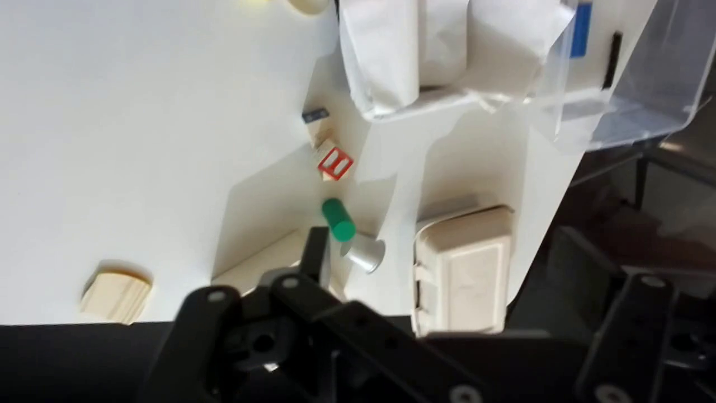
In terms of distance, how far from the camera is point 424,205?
0.567 m

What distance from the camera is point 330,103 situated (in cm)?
46.1

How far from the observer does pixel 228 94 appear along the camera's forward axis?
425 mm

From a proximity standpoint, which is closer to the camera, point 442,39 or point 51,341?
point 442,39

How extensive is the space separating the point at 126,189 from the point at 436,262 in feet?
1.223

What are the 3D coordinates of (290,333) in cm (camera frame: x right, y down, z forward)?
(-2.0, 3.6, 11.5)

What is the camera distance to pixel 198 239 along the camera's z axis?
49.3 cm

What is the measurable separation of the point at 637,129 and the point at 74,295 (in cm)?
71.6

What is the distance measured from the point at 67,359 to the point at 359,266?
0.655 metres

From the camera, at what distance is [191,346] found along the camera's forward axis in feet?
0.296

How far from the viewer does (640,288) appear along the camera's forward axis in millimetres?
113

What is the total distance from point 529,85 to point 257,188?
31.6 cm

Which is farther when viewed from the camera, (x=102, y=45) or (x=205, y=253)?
(x=205, y=253)

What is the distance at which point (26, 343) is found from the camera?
766mm

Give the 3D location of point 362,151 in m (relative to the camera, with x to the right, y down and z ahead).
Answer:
(0.002, -0.063, 0.500)

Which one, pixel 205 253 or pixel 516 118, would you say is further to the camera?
pixel 516 118

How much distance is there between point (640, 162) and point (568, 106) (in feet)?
4.392

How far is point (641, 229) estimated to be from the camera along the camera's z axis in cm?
178.1

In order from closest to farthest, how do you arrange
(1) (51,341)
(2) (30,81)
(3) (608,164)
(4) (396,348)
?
(4) (396,348) < (2) (30,81) < (1) (51,341) < (3) (608,164)

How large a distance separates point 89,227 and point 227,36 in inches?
10.10

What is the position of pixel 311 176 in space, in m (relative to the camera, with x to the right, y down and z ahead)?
(-0.059, -0.032, 0.496)

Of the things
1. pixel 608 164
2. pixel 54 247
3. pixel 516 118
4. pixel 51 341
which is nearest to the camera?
pixel 54 247

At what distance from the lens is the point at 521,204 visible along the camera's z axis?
2.034 ft
